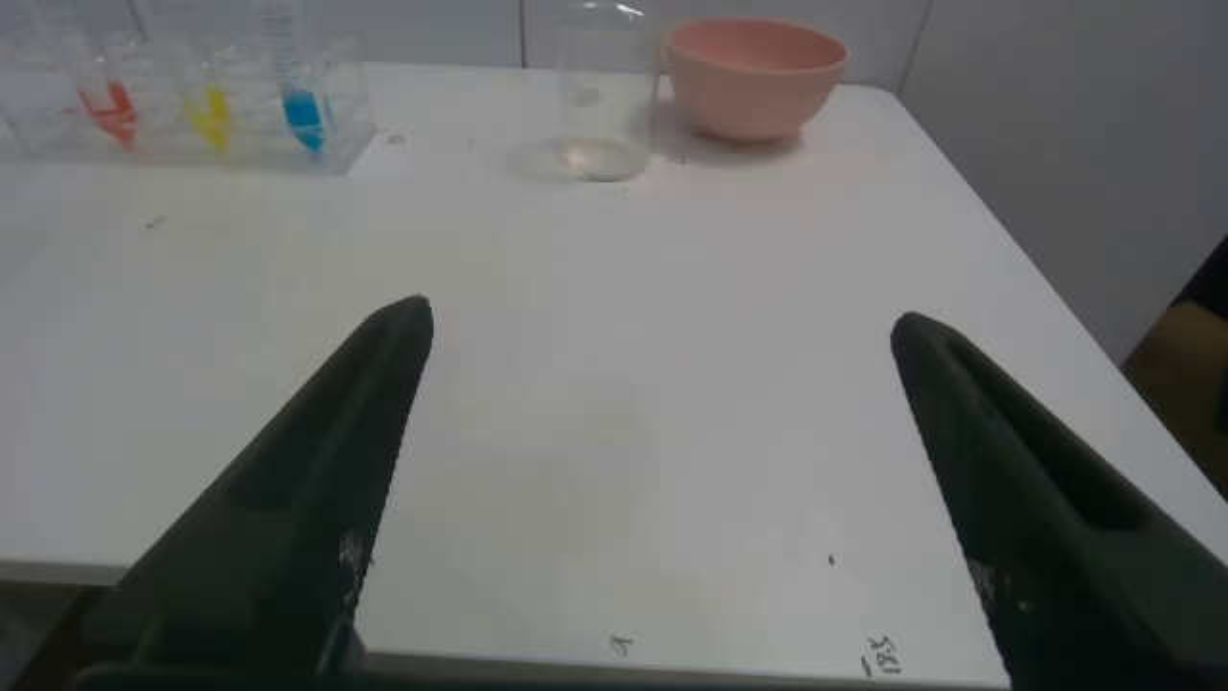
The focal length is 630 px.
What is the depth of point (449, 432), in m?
0.281
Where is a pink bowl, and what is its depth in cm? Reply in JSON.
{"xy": [795, 56], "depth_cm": 55.0}
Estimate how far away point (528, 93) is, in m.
0.602
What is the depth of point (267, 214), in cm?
42.1
